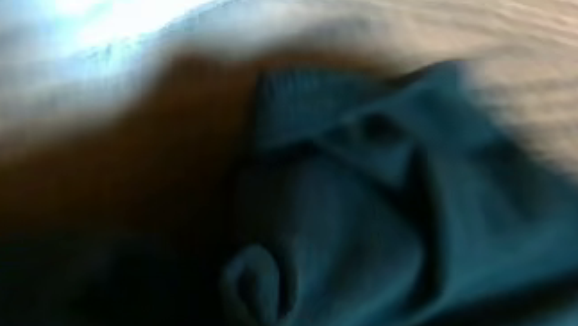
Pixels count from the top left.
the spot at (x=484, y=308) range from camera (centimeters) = 30.2
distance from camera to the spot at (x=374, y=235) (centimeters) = 23.9
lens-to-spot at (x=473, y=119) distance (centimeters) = 25.6
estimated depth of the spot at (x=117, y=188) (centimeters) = 19.0
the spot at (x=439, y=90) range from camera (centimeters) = 23.9
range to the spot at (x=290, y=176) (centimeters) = 21.4
